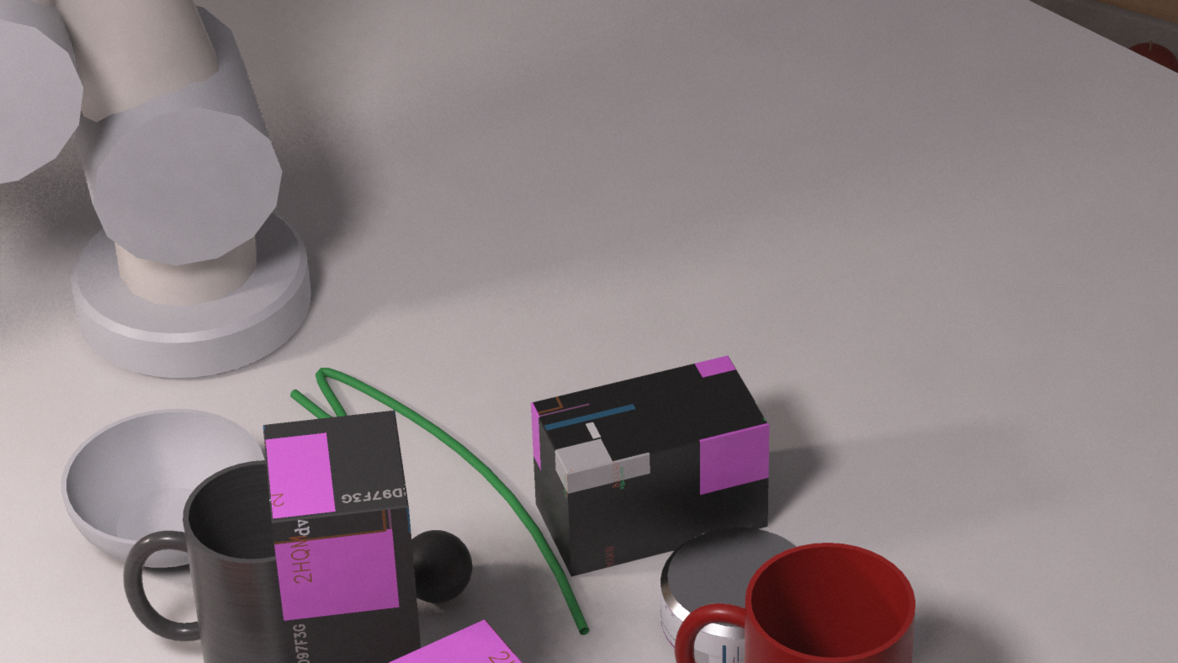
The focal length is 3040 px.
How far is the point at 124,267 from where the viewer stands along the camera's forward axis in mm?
1824

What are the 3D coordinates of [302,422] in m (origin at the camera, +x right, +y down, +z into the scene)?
(-0.138, 0.044, 1.463)

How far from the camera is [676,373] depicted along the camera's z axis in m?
1.693

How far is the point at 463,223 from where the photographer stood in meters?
1.932

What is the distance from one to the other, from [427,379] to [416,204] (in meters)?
0.174

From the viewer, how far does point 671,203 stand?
1.943 m

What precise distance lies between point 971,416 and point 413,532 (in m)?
0.334

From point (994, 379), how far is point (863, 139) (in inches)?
9.97

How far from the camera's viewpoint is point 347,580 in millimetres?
1439

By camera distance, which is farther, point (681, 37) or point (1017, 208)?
point (681, 37)

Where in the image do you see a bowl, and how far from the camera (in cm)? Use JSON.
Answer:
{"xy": [148, 476], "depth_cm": 173.8}

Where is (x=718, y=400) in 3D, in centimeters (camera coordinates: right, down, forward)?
(7.1, 3.8, 167.4)

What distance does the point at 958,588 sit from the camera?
5.462 feet

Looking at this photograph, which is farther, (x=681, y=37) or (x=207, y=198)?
(x=681, y=37)

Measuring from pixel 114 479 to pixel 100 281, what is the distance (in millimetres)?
160

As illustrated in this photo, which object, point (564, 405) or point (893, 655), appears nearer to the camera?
point (893, 655)

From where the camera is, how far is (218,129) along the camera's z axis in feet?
5.659

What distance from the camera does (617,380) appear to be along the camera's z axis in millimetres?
1809
